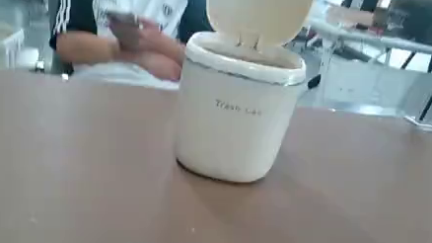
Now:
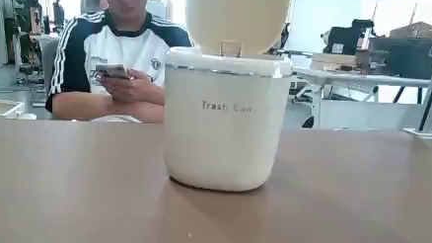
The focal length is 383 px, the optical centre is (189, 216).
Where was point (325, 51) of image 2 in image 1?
[344, 5]
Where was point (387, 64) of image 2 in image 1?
[404, 26]
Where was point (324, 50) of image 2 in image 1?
[343, 4]
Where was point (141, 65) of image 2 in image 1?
[152, 11]
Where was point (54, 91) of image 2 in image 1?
[59, 29]
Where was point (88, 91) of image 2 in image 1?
[94, 32]
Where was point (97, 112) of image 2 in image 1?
[103, 57]
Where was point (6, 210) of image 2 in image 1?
[26, 188]
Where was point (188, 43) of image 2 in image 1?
out of view
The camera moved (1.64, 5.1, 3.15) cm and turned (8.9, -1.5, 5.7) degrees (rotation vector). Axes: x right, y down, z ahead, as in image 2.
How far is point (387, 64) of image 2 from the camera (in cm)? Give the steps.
Same point in image 1: (404, 26)
Lens distortion: small
Corrected for the turn = (404, 26) rotated by (-8.9, 1.5, -5.7) degrees = (387, 74)
Shift in y = 74 - 64 = 10 px
Pixels from centre = 74 - 216 = -142 px
Depth = (focal length · move down - pixels from centre · move ahead) / shift = (383 · 5.1 - (-142) · 3.15) / 10 = (1953.3 - (-447.3)) / 10 = 2400.6 / 10 = 240.1 cm
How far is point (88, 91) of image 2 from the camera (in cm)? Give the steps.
Same point in image 1: (94, 32)
Lens distortion: small
Corrected for the turn = (94, 32) rotated by (-8.9, 1.5, -5.7) degrees = (96, 110)
Shift in y = 110 - 91 = 19 px
Pixels from centre = 110 - 216 = -106 px
Depth = (focal length · move down - pixels from centre · move ahead) / shift = (383 · 5.1 - (-106) · 3.15) / 19 = (1953.3 - (-333.9)) / 19 = 2287.2 / 19 = 120.4 cm
